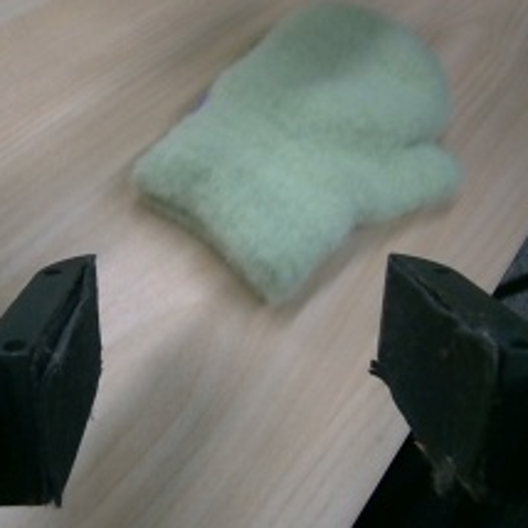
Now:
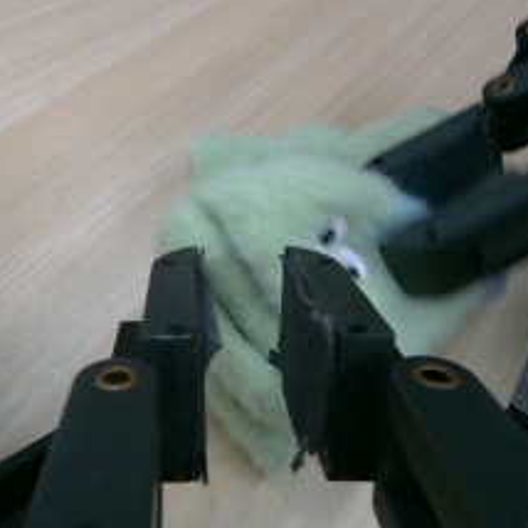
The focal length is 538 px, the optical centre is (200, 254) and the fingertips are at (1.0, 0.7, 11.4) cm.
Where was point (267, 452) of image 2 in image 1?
[272, 288]
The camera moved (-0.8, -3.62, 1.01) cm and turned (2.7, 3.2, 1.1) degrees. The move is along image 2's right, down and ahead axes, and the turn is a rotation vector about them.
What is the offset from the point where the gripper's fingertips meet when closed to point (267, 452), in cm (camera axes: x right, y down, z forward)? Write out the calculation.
In image 1: (272, 288)
Lens distortion: small
Corrected for the turn = (272, 288) rotated by (-2.7, -3.2, -1.1) degrees = (243, 312)
Parallax in y = 312 - 452 = -140 px
Pixels from centre = 312 - 254 = 58 px
Depth = (focal length × move down - pixels from centre × move ahead) / parallax = (538 × (-3.62) - 58 × 1.01) / (-140) = (-1947.56 - 58.58) / (-140) = -2006.14 / (-140) = 14.3 cm
Right of the camera = (x - centre x) × depth / focal length = (267 - 200) × 14.3 / 538 = 1.8 cm
Down from the camera = (y - centre y) × depth / focal length = (452 - 254) × 14.3 / 538 = 5.3 cm
From the fingertips = (right, down, depth) - fingertips = (1.8, 5.3, 14.3) - (1.0, 0.7, 11.4) = (0.8, 4.6, 2.9) cm
Between the fingers? no
